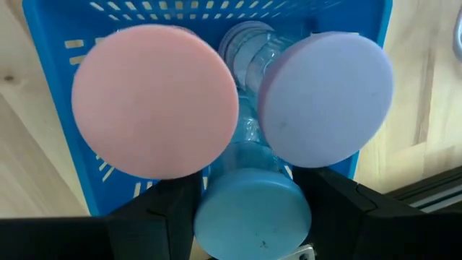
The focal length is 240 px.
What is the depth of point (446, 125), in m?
0.217
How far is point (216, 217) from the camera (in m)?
0.077
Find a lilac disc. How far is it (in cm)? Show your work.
Position in the image: (325, 97)
Endpoints: (325, 32), (325, 165)
Size in the image = 165 - 32 = 133 px
True size ≈ 4.1 cm
Depth = focal length × true size / size in the image = 240 × 4.1 / 133 = 7.4 cm
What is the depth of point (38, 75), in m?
0.143
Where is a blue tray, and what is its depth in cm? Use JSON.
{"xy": [72, 29], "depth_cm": 9.7}
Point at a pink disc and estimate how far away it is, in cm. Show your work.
Position in the image: (156, 101)
Endpoints: (71, 102), (237, 102)
Size in the image = 237 - 71 = 166 px
True size ≈ 4.2 cm
Depth = focal length × true size / size in the image = 240 × 4.2 / 166 = 6.1 cm
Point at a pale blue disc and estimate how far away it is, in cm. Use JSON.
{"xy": [252, 212], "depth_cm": 7.7}
